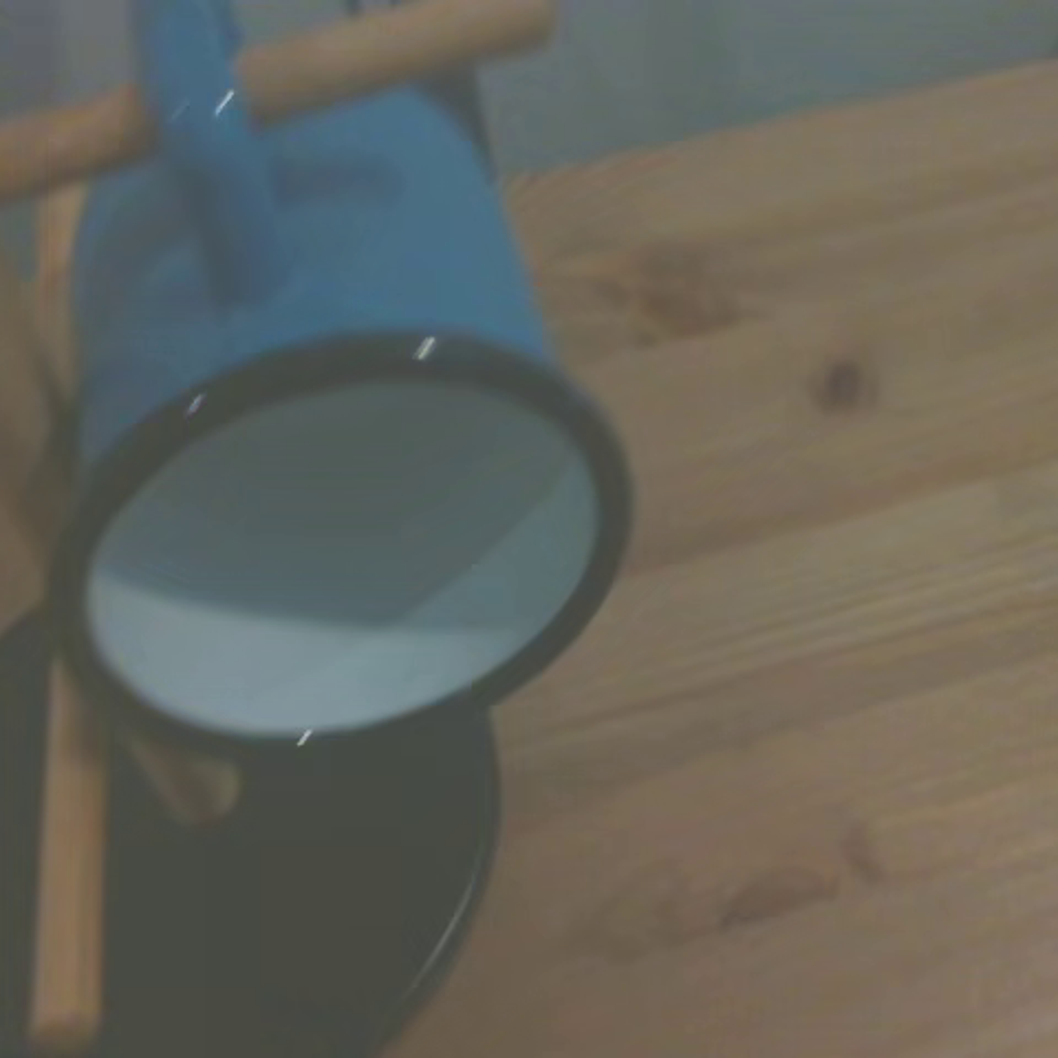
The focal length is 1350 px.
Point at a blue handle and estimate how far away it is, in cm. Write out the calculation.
Position in the image: (186, 38)
Endpoints: (166, 158), (256, 136)
Apparent span = √((256 − 166)² + (158 − 136)²) = 93 px
Physical span ≈ 1.1 cm
Depth = focal length × physical span ÷ apparent span = 1350 × 1.1 ÷ 93 = 16.0 cm
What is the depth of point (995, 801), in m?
0.374
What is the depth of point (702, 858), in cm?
36.4
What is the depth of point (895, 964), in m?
0.351
